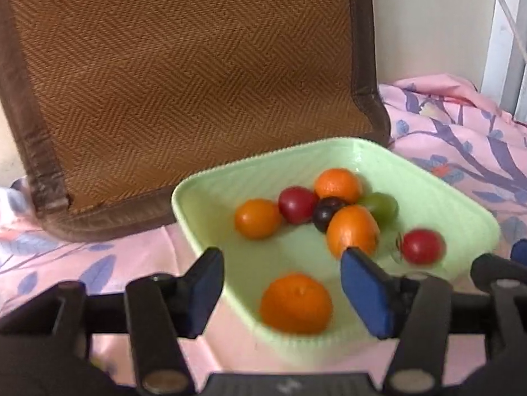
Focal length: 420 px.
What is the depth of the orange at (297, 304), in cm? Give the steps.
Real size ≈ 4.0 cm
Edge pixels: (262, 296), (332, 312)
Apparent size = √((332 − 262)² + (312 − 296)²) = 72 px
Depth = focal length × real size ÷ apparent size = 420 × 4.0 ÷ 72 = 23.3 cm
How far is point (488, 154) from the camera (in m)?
0.423
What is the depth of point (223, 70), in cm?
39.0
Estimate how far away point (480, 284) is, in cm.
17.5
